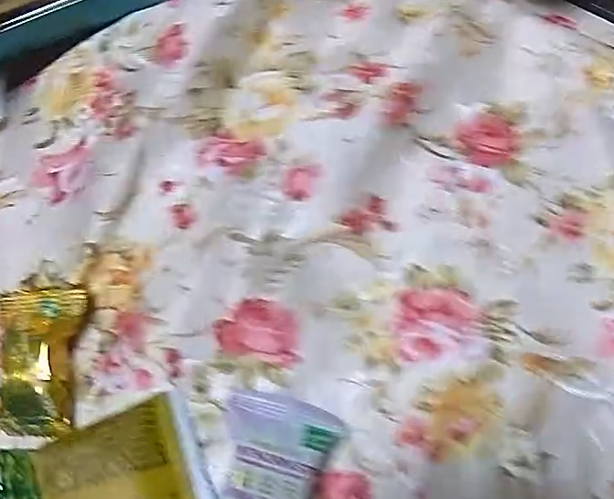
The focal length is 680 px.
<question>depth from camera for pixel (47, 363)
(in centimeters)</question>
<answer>20.9 centimeters</answer>
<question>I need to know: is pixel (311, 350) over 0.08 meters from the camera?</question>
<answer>yes</answer>
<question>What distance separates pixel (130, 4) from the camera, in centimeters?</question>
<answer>24.8 centimeters</answer>
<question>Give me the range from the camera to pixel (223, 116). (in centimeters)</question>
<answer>24.2 centimeters</answer>
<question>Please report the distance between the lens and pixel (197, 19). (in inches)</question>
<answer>9.4 inches</answer>
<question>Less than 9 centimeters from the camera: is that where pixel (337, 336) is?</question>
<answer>no</answer>
